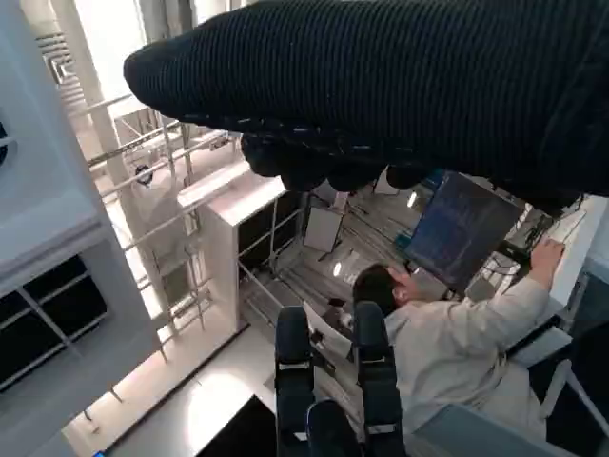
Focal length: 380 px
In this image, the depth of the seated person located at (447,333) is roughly 1.02 meters.
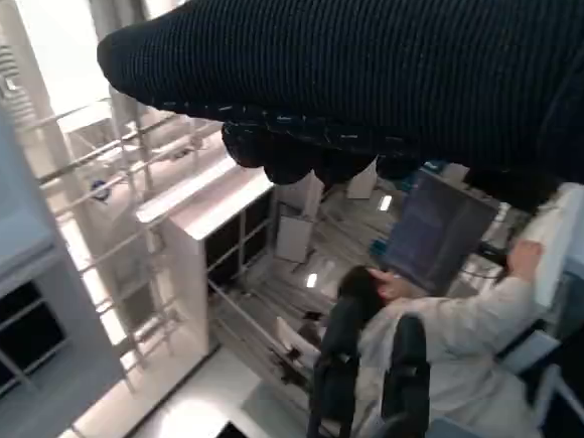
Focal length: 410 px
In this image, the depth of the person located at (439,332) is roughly 0.95 meters.
